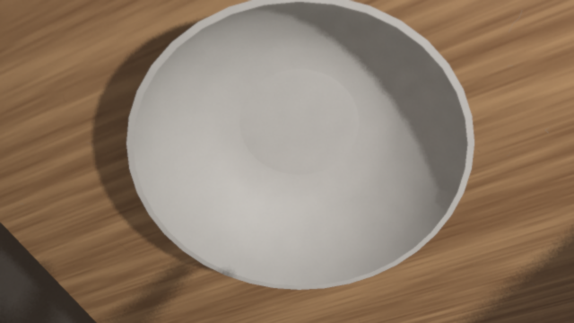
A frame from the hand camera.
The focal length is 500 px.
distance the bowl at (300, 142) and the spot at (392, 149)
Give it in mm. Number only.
50
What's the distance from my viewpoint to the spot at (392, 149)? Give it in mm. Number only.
269
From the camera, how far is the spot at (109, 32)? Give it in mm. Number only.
248
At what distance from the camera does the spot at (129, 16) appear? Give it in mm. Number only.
243
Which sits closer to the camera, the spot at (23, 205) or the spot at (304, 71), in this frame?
spot at (304, 71)
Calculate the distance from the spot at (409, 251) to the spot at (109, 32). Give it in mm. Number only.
188
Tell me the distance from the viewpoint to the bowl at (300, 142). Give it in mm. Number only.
275
